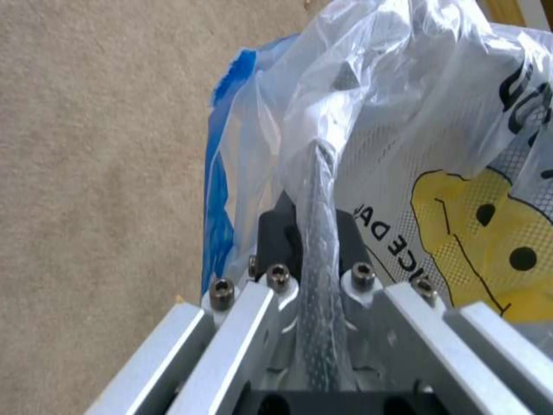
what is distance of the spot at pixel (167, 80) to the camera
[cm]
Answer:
53.1 cm
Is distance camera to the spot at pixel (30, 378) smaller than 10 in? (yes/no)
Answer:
no
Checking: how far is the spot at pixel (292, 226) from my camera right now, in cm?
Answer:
11.8 cm
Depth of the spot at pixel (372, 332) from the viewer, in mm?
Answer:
92 mm
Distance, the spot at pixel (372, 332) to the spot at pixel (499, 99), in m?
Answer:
0.148 m
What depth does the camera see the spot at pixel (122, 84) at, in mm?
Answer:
475 mm
